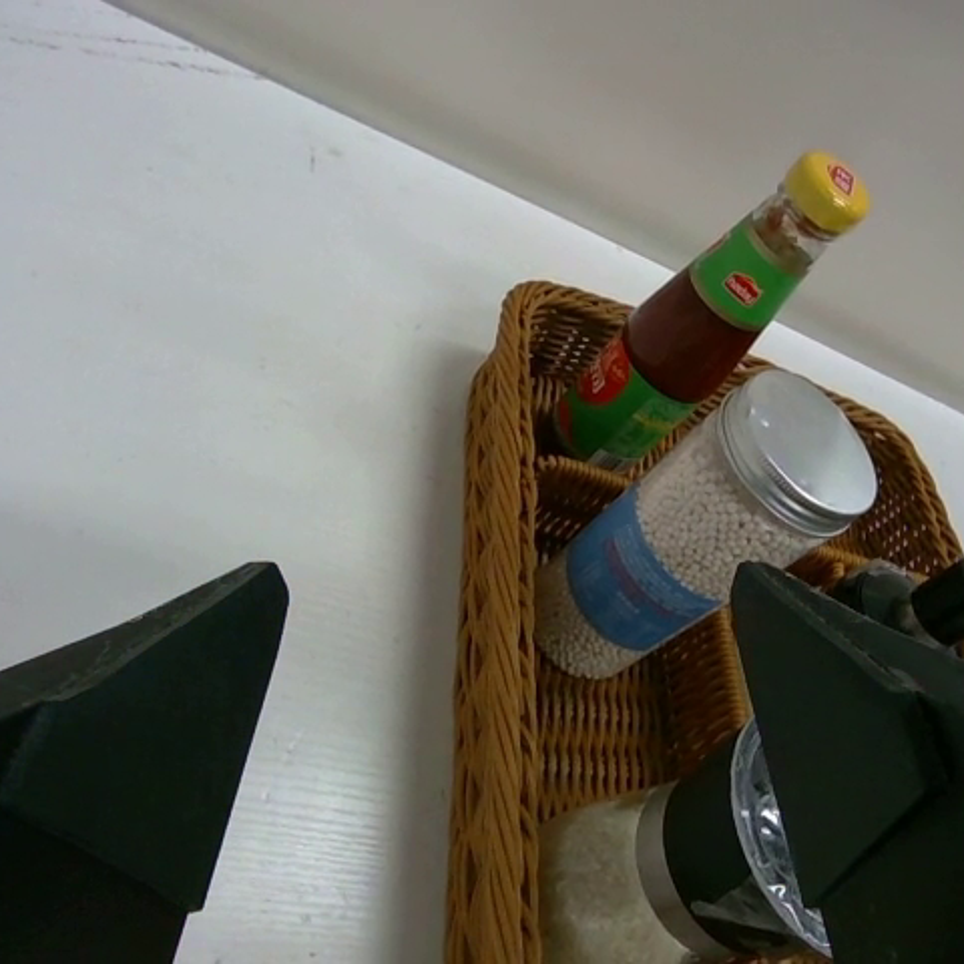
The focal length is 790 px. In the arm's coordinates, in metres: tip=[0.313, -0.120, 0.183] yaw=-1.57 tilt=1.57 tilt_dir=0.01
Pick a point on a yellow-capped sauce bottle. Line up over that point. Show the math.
Yellow-capped sauce bottle: pixel (705, 332)
Going straight down, the gripper lands at: (277, 825)
Offset right in the picture: about 0.107 m
Offset up in the picture: about 0.179 m
Picture right, in the arm's axes = (cos(yaw), sin(yaw)) = (cos(-1.57), sin(-1.57)) = (0.001, -1.000)
Picture up, in the arm's axes = (-sin(yaw), cos(yaw)) = (1.000, 0.001)
Move = offset right * picture right + offset up * picture up = 0.107 * (0.001, -1.000) + 0.179 * (1.000, 0.001) = (0.179, -0.107) m
New position = tip + move = (0.313, -0.120) + (0.179, -0.107) = (0.492, -0.227) m
Distance to move = sqrt(0.179^2 + (-0.107)^2) = 0.209 m
Lined up already (within 0.02 m)? 0.209 >= 0.02, so no
